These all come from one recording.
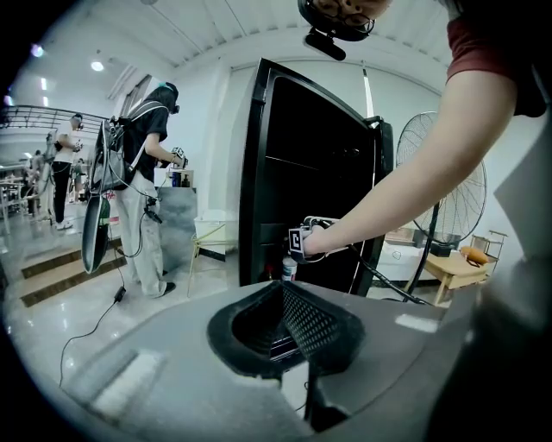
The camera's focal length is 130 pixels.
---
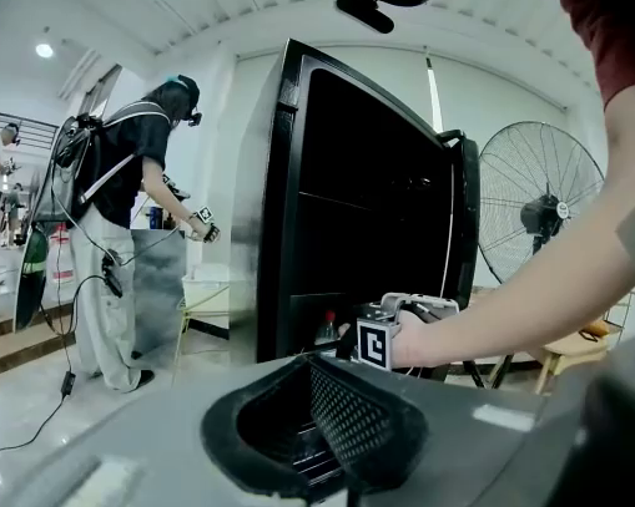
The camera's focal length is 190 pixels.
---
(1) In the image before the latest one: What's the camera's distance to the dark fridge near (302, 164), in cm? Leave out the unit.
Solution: 34.2
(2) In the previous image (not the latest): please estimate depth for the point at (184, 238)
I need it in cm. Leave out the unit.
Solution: 113.1
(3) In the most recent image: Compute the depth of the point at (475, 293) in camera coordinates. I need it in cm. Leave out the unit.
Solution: 123.9
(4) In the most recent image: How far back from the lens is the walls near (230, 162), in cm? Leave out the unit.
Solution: 133.8
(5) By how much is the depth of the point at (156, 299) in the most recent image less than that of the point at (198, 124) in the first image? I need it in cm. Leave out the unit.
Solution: 22.1
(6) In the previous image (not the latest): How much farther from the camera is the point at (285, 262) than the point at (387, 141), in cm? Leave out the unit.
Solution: 23.1
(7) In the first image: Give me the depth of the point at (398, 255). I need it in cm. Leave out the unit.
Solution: 93.2
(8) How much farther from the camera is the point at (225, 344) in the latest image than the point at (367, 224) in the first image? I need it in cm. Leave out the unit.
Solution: 98.2
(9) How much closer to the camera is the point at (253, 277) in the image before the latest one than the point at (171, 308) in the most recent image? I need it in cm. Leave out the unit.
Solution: 83.8
